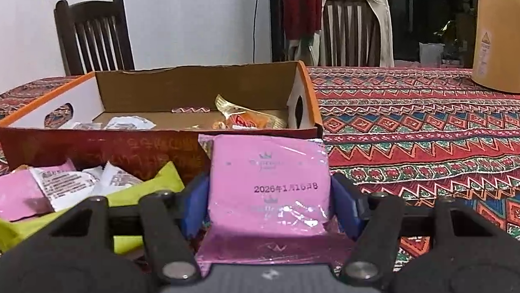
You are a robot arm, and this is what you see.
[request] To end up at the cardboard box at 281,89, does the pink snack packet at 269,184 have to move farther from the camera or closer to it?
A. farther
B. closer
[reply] A.
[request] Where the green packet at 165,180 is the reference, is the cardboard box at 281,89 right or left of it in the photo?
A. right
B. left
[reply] A.
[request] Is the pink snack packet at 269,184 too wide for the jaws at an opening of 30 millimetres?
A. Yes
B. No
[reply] A.
